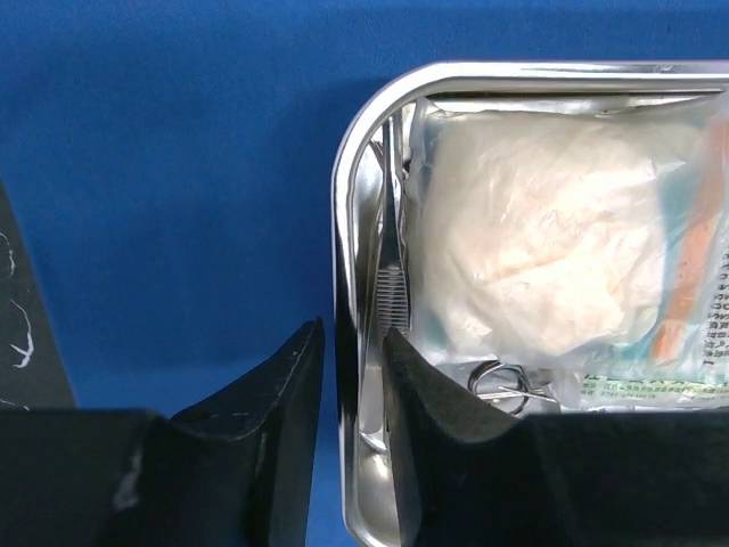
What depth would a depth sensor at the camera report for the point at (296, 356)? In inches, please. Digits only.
4.3

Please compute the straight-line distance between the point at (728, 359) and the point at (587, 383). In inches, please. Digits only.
1.9

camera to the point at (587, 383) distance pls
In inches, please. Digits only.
6.3

